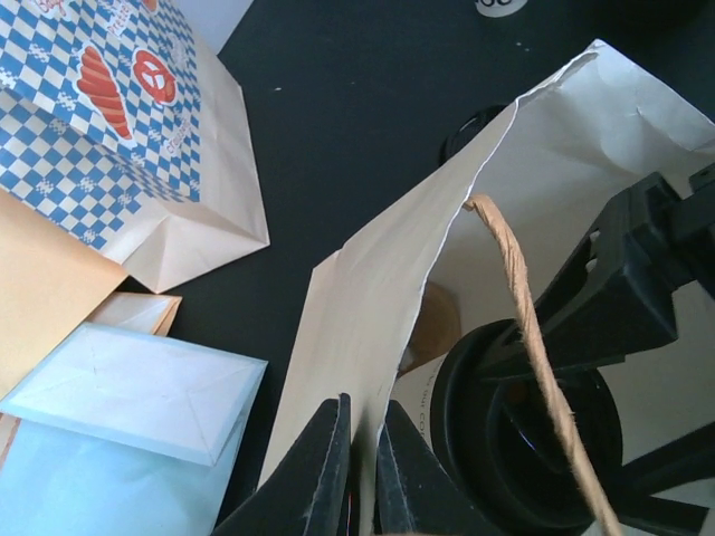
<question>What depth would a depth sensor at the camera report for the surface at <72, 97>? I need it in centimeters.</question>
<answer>Depth: 30.7 cm.</answer>
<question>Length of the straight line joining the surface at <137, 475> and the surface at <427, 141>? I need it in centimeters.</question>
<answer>~42.3 cm</answer>
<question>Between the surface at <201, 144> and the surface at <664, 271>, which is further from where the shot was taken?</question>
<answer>The surface at <201, 144>.</answer>
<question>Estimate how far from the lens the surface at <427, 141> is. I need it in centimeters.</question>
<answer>Depth: 46.9 cm.</answer>
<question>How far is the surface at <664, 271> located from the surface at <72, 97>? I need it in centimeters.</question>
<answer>roughly 36.5 cm</answer>
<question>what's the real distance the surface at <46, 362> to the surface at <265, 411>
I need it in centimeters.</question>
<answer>About 21.4 cm apart.</answer>
